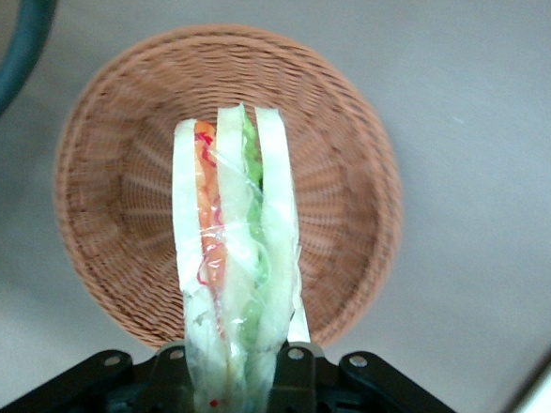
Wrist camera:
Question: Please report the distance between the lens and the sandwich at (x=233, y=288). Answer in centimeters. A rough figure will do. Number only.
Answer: 12

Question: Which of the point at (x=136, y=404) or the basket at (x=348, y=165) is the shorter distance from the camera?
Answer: point at (x=136, y=404)

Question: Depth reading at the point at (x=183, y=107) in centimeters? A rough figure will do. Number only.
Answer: 33

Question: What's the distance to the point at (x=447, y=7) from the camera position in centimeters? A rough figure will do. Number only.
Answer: 29

